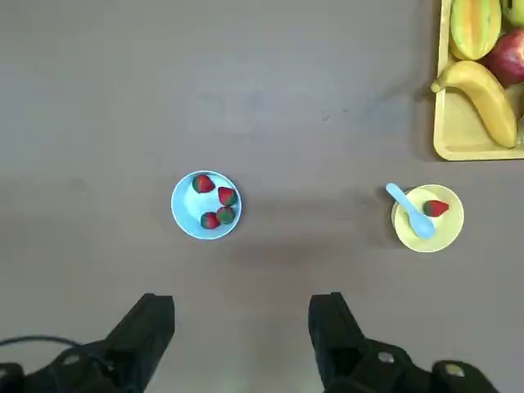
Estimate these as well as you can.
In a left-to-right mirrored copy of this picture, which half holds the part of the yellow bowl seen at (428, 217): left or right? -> Left.
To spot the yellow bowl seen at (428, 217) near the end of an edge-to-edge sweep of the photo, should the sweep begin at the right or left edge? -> Left.
